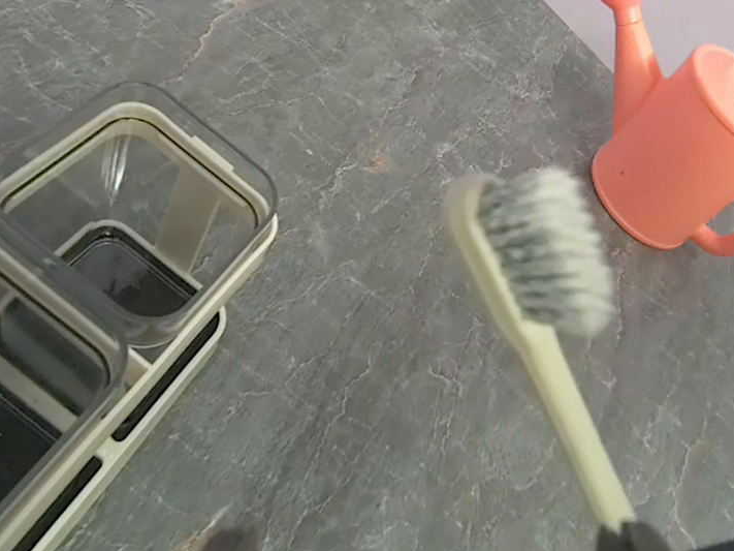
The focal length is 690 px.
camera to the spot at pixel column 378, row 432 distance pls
approximately 0.363 metres
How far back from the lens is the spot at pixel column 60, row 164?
approximately 0.256 metres
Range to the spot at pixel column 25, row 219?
approximately 0.244 metres
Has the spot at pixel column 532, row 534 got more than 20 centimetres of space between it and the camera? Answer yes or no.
yes
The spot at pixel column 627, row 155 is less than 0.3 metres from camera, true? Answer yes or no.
no
